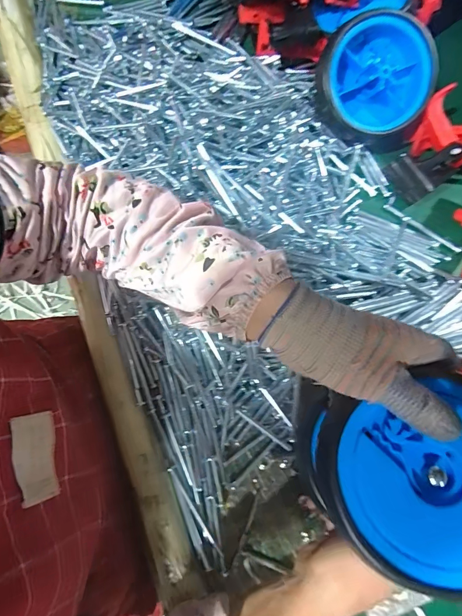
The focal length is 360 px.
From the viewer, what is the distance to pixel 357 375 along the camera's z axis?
224 millimetres

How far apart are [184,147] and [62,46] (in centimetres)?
28.0

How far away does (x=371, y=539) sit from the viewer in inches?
9.09

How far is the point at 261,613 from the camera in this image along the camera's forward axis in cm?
29.3

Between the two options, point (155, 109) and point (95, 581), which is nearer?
point (95, 581)

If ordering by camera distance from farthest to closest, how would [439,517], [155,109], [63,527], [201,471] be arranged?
[155,109]
[201,471]
[63,527]
[439,517]

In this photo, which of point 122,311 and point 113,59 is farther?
point 113,59

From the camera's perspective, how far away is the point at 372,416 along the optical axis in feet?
0.800

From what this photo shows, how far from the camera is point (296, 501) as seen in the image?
0.385m

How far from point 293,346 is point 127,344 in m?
0.227

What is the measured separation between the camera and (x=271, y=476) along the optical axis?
15.20 inches

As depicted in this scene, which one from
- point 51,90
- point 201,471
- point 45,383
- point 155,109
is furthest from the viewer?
point 51,90

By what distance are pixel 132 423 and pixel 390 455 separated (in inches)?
9.76

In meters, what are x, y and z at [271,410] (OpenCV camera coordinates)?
(0.042, 0.111, 0.400)

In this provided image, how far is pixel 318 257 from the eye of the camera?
1.358ft

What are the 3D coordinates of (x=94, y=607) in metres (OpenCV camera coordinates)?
(-0.130, 0.284, 0.336)

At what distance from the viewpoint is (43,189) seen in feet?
0.852

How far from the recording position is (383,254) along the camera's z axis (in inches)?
17.19

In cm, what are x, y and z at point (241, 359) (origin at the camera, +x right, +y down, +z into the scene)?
(1.0, 5.7, 40.4)

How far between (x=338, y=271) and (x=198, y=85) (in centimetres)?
27.8

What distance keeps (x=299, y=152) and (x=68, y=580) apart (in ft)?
1.454

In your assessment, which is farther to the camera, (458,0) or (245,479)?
(458,0)

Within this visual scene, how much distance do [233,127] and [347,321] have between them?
0.284 meters
